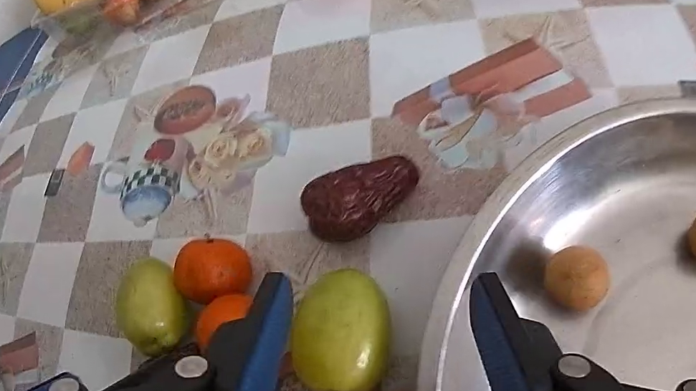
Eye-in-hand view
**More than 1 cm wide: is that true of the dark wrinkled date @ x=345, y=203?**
yes

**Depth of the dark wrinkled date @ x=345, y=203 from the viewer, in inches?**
about 7.3 in

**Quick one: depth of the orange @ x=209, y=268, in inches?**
about 7.1 in

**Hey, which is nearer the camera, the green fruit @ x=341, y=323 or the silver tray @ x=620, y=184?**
the green fruit

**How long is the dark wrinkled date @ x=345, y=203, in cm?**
about 5.4 cm

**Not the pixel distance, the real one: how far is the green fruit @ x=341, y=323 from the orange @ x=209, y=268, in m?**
about 0.069 m

